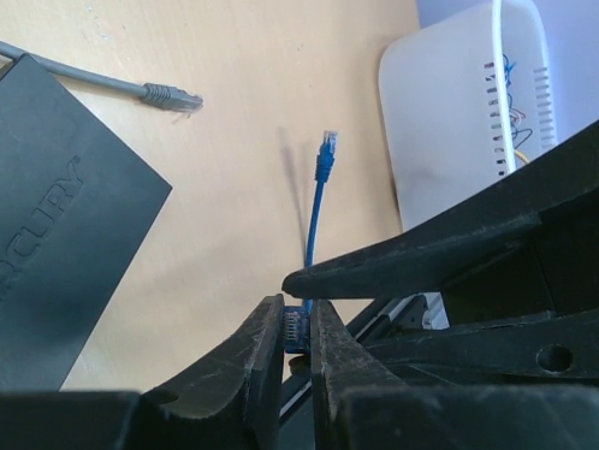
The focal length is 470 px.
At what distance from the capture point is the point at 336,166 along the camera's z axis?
47.5 centimetres

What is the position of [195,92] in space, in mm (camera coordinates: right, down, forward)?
(-73, -93, 338)

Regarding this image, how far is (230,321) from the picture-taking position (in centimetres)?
34.5

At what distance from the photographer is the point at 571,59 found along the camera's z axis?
61.6 centimetres

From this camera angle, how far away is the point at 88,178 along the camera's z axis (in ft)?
0.82

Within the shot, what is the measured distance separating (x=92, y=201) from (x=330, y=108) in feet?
0.93

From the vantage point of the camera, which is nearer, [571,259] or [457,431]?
[457,431]

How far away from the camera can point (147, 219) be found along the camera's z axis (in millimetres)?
274

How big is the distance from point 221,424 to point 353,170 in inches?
18.35

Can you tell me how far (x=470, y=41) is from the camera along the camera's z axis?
465 mm

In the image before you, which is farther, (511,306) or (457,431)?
(511,306)

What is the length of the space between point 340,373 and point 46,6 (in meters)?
0.27

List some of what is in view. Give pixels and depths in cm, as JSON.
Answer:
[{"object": "blue plug", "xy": [298, 329], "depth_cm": 13.7}, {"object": "loose plug", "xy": [175, 94], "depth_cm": 31.3}]

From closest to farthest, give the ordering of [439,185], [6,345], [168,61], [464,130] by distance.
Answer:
[6,345]
[168,61]
[464,130]
[439,185]

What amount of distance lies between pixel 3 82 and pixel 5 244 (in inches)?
2.90

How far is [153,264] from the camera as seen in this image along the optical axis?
29.8cm

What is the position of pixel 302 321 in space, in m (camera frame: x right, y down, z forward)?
(0.001, 0.029, 0.138)

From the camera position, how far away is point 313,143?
1.469 feet
